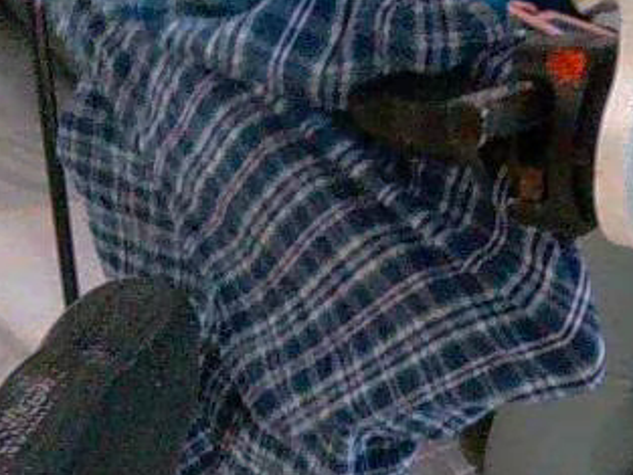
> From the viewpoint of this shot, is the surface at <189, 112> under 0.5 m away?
Yes
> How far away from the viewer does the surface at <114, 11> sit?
36.1 cm
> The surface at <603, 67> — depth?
23.7 cm
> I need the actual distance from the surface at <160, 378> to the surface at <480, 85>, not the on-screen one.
19.9 cm
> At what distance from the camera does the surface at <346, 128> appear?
30.2 cm
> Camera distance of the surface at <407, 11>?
27.3 cm
